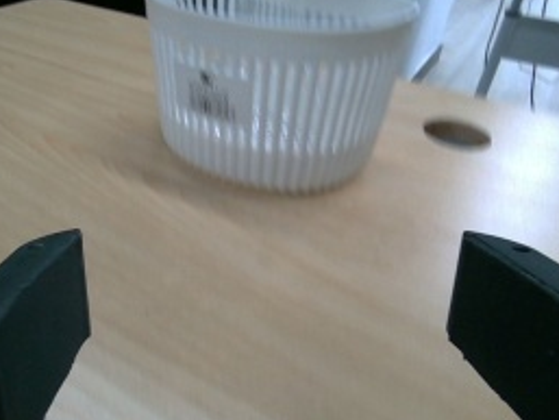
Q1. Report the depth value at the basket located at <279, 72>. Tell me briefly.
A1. It's 24.7 cm away.

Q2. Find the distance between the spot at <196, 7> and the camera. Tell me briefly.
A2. Maybe 33.9 cm.

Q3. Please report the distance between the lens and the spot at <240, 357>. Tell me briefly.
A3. 19.6 cm, roughly.

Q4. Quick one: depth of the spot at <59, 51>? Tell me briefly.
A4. Depth: 45.8 cm.

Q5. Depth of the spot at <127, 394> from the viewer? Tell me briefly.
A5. 17.6 cm, roughly.

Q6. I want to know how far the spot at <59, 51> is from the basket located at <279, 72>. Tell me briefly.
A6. They're about 31.8 cm apart.

